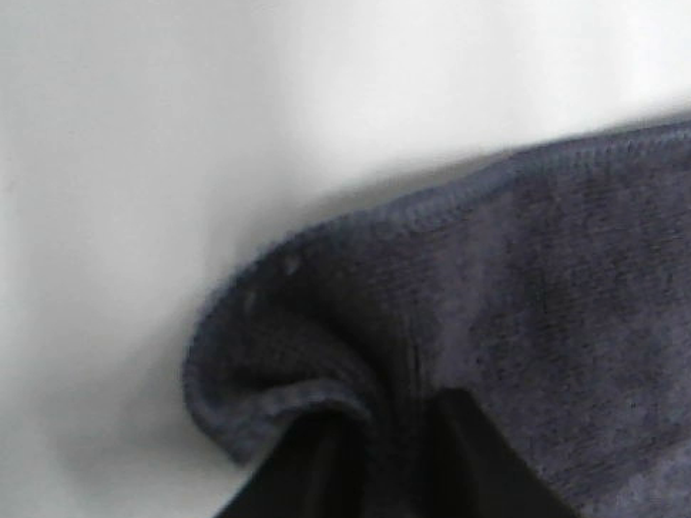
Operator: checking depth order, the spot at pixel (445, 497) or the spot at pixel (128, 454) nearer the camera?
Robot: spot at pixel (445, 497)
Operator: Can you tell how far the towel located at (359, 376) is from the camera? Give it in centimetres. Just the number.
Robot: 10.9
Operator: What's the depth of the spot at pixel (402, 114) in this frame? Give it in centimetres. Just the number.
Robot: 12.6
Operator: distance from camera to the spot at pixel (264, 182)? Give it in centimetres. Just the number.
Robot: 11.9
